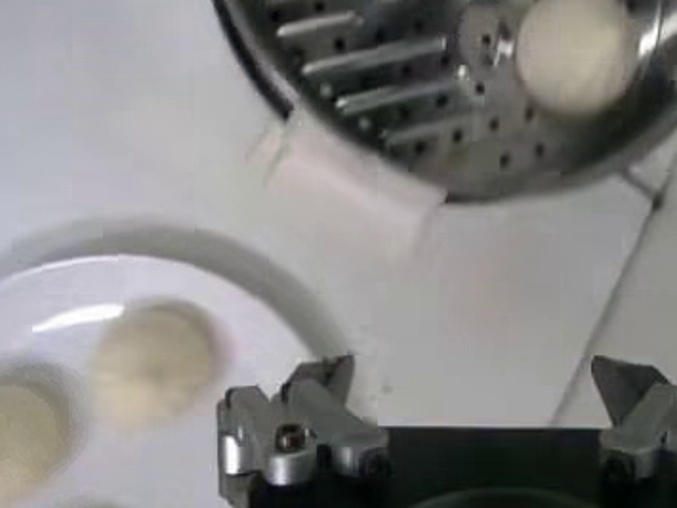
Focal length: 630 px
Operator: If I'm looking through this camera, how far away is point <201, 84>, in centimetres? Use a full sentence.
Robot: Point <201, 84> is at a depth of 49.0cm.
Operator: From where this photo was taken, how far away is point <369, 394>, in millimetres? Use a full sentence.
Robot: Seen from the camera, point <369, 394> lies at a depth of 516mm.
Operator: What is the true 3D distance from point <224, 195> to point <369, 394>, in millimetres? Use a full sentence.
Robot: Measured point to point, point <224, 195> and point <369, 394> are 194mm apart.
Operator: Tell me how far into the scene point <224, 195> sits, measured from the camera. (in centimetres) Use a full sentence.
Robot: The distance from the camera to point <224, 195> is 49.6cm.
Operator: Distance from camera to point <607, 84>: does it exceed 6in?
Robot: Yes.
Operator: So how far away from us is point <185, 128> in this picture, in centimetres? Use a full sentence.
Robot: Point <185, 128> has a depth from the camera of 49.1cm.
